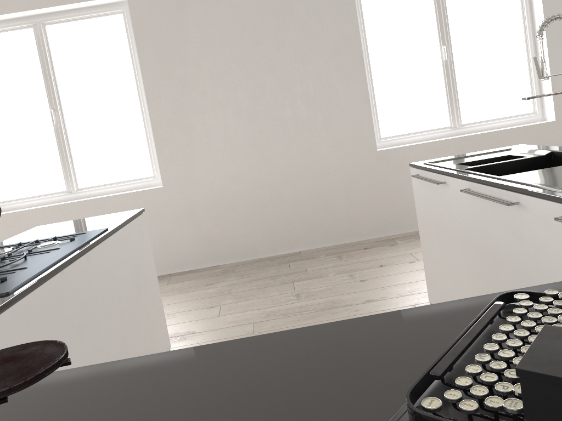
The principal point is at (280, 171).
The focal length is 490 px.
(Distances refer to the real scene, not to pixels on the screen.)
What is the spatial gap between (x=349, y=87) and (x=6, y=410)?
4.17 m

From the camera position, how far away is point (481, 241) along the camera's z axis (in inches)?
74.0

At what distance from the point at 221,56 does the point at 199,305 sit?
88.0 inches

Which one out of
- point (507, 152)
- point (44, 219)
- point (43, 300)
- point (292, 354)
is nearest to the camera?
point (292, 354)

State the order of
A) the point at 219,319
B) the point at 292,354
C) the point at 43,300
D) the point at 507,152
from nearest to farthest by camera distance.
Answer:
the point at 292,354 < the point at 43,300 < the point at 507,152 < the point at 219,319

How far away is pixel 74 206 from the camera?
178 inches

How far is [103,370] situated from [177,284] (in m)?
3.62

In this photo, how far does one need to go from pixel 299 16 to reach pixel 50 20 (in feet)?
7.64

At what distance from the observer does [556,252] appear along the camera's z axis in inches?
54.2

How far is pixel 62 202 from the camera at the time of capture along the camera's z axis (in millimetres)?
4700

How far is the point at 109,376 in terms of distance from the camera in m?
0.69

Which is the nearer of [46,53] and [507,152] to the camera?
[507,152]

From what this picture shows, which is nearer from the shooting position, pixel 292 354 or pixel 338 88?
pixel 292 354

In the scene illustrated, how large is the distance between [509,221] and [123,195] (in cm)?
367

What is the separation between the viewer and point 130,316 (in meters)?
2.08

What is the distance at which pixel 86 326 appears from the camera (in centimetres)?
163

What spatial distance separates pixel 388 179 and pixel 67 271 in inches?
139

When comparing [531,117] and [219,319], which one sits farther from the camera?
[531,117]

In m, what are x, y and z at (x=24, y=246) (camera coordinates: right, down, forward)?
(-1.01, 0.29, 1.91)

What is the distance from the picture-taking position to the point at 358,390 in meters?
0.55

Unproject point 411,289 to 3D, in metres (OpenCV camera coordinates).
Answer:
(0.86, 0.78, 3.20)

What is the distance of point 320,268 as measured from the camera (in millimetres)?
3967

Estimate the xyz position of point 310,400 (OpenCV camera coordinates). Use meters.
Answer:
(0.03, 0.26, 0.55)
